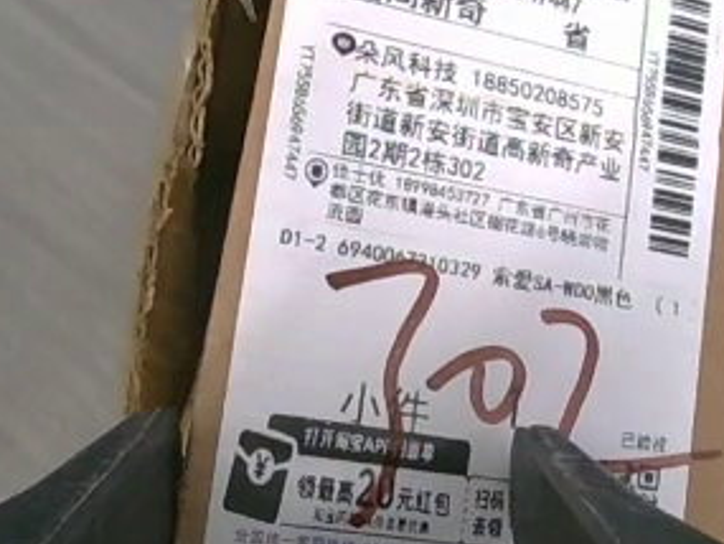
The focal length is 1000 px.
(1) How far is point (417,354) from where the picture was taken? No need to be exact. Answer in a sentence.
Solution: The distance from the camera to point (417,354) is 6 inches.
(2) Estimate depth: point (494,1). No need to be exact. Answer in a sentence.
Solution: The distance between the lens and point (494,1) is 6 inches.
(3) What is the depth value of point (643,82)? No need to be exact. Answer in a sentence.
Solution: From the viewpoint of this photo, point (643,82) is 7 inches away.
